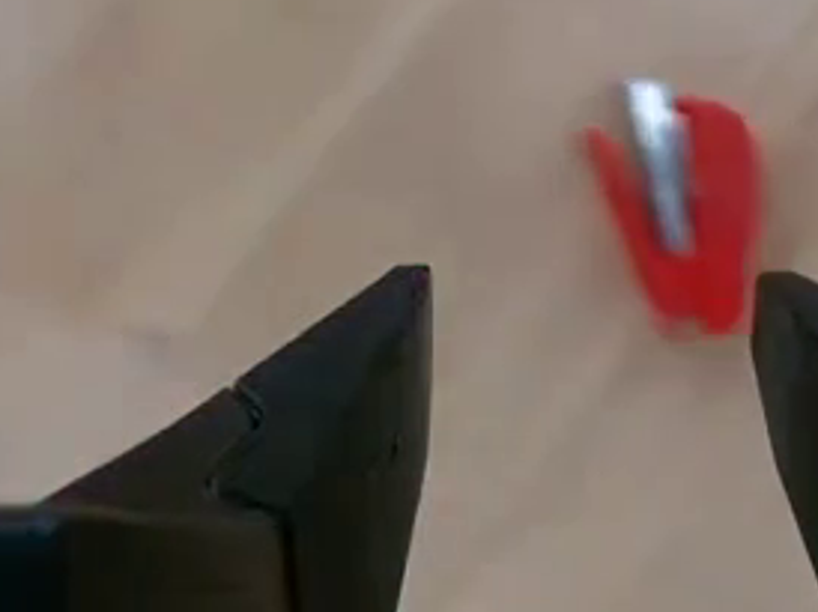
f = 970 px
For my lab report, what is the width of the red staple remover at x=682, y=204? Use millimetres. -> about 25 millimetres
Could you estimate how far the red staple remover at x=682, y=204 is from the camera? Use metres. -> about 0.160 metres
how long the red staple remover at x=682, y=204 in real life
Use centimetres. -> about 4.4 centimetres
